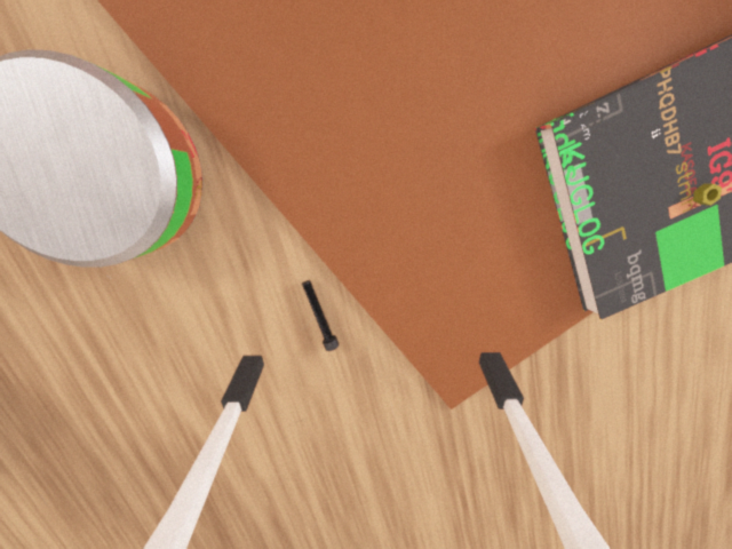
the nut lateral offset from jaws (cm) ... right 18.1
the bolt horizontal side vs hand ... left
hand-cam up/down offset from the tool axis to the surface at (486, 261) (cm) ... up 2.0
hand-frame displacement to the book (cm) ... right 14.4, up 6.5, forward 6.2
sideways alignment to the can (cm) ... left 11.3
Image-frame vertical shift to point the gripper at the can ... up
delta to the surface at (432, 136) (gripper frame) (cm) ... right 3.2, up 8.6, forward 7.2
Fingers up or down in cam image for the nut ... up
